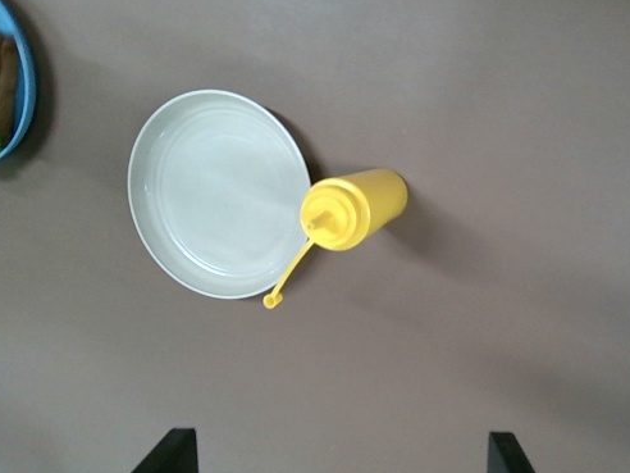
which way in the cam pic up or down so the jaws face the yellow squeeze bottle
up

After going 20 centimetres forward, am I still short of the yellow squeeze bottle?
no

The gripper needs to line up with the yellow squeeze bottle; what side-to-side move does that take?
left 0.9 centimetres

